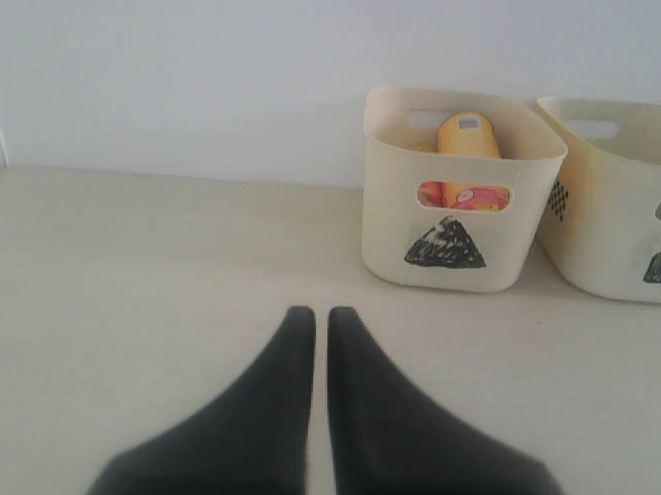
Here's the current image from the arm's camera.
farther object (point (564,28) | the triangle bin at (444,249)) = Point (564,28)
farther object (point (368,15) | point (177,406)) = Point (368,15)
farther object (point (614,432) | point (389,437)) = Point (614,432)
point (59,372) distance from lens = 381 mm
